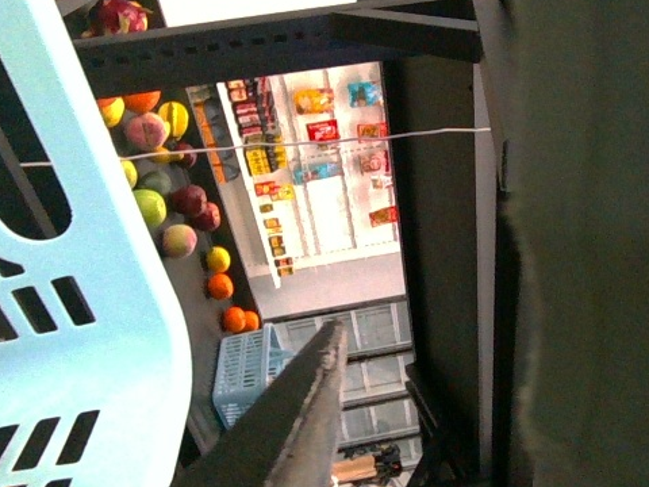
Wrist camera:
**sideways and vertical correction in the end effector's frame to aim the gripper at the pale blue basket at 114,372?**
Left by 13.2 centimeters, down by 10.2 centimeters

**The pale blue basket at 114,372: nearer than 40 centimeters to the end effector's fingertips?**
Yes

